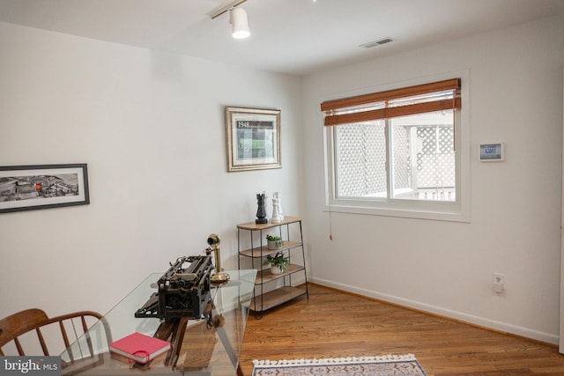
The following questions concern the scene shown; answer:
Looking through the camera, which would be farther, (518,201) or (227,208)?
(227,208)

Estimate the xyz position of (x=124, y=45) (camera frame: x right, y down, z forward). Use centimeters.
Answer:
(-120, -109, 291)

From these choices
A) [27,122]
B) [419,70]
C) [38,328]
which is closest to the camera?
[38,328]

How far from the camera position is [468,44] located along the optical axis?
3062 millimetres

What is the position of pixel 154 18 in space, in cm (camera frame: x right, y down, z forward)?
(-80, -106, 239)

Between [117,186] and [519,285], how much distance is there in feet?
10.4

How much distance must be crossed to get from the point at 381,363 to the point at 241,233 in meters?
1.75

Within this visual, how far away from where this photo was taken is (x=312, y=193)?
4.37m

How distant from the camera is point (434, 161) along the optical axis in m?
3.43

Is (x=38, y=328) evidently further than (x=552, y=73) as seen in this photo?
No

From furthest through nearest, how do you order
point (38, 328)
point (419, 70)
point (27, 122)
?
1. point (419, 70)
2. point (27, 122)
3. point (38, 328)

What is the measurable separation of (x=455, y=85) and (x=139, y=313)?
2846 mm

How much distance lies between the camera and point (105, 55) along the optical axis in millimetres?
2818

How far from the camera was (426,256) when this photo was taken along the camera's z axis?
3455 mm

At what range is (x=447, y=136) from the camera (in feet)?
10.9

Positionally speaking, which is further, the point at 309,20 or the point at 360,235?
the point at 360,235

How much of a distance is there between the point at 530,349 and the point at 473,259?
2.39 ft

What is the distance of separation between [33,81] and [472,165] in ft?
10.7

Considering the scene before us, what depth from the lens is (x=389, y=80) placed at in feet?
11.7

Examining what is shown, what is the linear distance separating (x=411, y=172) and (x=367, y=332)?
1.51 meters

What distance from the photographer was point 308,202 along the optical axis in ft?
14.5

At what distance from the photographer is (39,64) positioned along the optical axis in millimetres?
2527

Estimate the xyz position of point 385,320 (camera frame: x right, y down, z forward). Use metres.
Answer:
(0.91, 1.17, 3.36)
